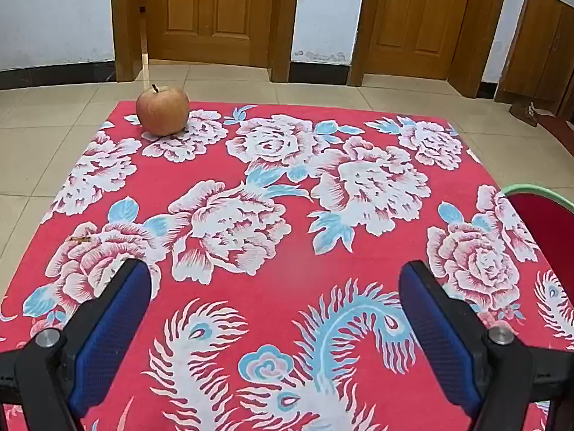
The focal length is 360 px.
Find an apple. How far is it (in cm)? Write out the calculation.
Location: (160, 108)
Opposite edges: (158, 136), (165, 87)
Size in pixels = sqrt((165 - 158)^2 + (136 - 87)^2) = 49 px
Real size ≈ 6.3 cm
Depth = focal length * real size / size in pixels = 360 * 6.3 / 49 = 46.3 cm
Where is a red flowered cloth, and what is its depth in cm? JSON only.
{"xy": [274, 400], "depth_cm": 20.5}
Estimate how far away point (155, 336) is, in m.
0.234
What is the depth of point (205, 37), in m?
2.064
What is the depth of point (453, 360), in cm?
7.1
